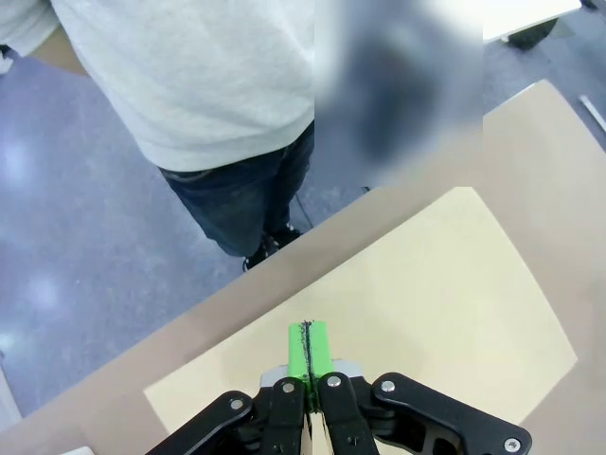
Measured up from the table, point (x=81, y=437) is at 0.0 cm.
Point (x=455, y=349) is 12.1 cm above the table.
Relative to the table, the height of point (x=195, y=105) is 7.7 cm.
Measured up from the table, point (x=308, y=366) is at 25.5 cm.
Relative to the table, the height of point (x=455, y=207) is 12.1 cm.
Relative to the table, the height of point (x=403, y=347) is 12.1 cm.
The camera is 38.4 cm above the table.
